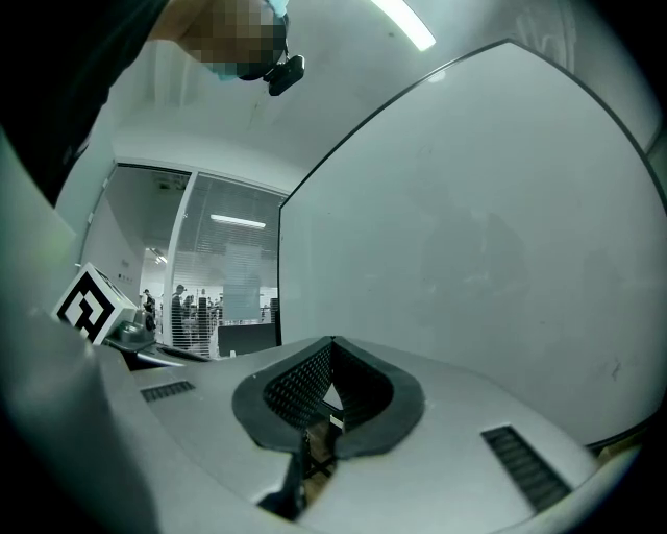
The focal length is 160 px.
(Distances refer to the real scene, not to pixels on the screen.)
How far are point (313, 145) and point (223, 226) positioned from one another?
1831 millimetres

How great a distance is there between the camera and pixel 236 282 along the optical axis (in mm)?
1157

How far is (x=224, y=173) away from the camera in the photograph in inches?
48.27

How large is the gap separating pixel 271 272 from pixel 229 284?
0.38 m

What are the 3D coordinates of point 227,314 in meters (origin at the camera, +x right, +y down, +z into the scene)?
(-0.826, 0.407, 1.048)

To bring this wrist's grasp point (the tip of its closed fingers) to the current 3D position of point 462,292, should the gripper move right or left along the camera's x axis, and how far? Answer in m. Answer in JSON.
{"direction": "right", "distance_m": 0.196}

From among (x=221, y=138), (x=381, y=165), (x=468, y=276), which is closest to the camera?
(x=468, y=276)

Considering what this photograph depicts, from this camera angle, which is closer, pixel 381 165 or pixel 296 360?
pixel 296 360

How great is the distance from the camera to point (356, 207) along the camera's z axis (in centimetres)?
37.9

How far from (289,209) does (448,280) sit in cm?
69.4

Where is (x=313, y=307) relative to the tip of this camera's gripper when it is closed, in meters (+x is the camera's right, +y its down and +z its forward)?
(-0.059, 0.086, 0.365)

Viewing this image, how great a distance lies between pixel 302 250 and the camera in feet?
1.84

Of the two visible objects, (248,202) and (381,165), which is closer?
(381,165)

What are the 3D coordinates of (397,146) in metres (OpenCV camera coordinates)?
(0.145, -0.265, 0.300)

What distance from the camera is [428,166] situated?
0.24 metres

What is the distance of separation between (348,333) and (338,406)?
22.8cm

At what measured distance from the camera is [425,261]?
242mm

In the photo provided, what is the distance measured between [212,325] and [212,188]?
118.9 centimetres

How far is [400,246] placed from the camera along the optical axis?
0.920 feet

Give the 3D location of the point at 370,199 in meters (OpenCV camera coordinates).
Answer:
(0.084, -0.145, 0.348)

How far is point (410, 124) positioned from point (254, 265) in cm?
139.0

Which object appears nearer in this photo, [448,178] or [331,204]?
[448,178]

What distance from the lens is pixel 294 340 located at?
1.789 feet

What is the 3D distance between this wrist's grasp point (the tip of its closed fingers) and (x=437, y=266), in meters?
0.21

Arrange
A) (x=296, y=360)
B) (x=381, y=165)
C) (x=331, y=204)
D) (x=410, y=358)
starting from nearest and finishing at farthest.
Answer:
(x=296, y=360) < (x=410, y=358) < (x=381, y=165) < (x=331, y=204)

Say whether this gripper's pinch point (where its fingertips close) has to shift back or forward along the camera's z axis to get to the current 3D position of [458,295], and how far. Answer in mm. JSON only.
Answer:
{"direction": "forward", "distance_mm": 91}

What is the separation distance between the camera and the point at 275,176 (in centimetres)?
160.7
